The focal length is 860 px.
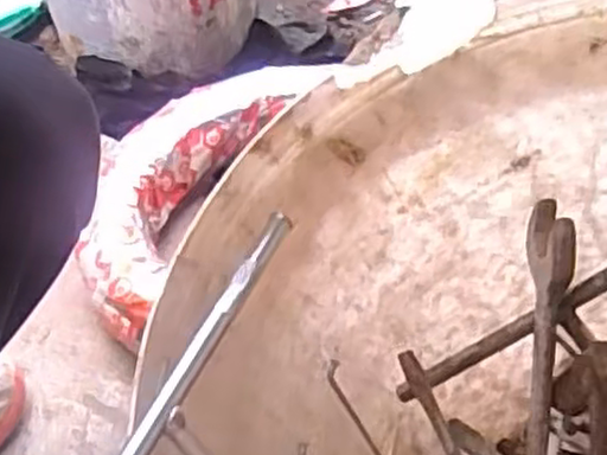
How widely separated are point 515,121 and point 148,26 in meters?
0.703

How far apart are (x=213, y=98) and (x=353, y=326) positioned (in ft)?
1.510

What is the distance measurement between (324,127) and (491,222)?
11.8 cm

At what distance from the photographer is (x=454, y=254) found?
42.4cm

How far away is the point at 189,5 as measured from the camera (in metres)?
0.972

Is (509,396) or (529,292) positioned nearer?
(529,292)

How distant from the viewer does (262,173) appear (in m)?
0.329

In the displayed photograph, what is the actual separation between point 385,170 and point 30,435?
43.1 cm

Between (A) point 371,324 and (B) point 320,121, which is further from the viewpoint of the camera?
(A) point 371,324

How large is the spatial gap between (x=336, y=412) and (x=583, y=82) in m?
0.186

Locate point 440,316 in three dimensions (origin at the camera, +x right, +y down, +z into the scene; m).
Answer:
(0.071, 0.046, 0.456)

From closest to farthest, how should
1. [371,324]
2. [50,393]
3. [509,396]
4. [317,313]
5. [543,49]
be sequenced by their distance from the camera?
[543,49], [317,313], [371,324], [509,396], [50,393]

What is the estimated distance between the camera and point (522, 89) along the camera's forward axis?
1.146 feet

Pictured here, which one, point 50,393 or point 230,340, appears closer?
point 230,340

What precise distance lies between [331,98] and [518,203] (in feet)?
0.415

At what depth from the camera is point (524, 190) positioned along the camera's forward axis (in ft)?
1.322

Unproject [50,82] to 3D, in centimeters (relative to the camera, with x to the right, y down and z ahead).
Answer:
(-11.2, -6.4, 37.0)

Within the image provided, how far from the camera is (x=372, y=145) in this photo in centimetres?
35.1

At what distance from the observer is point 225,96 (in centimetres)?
82.4

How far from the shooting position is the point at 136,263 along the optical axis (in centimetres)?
67.9

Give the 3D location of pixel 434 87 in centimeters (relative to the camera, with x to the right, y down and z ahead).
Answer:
(5.2, -5.6, 34.4)

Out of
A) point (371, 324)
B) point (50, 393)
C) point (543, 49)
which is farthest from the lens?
point (50, 393)

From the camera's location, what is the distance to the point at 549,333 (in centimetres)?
40.0
